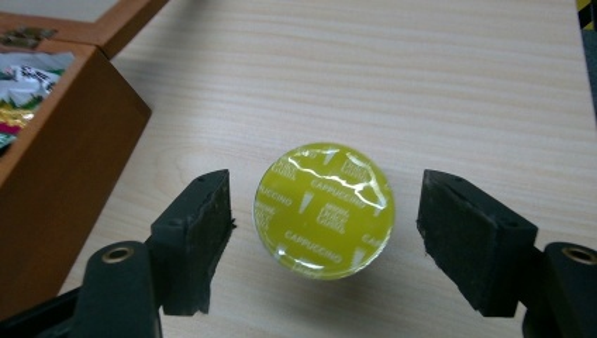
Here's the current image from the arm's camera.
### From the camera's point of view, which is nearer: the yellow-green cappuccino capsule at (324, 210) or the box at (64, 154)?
The yellow-green cappuccino capsule

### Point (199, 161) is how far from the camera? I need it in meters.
0.169 m

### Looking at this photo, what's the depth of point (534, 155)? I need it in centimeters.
15.0 cm

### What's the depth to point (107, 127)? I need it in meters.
0.155 m

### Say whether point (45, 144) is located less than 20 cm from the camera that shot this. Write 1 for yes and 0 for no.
1

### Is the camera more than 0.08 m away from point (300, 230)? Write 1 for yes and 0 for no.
1

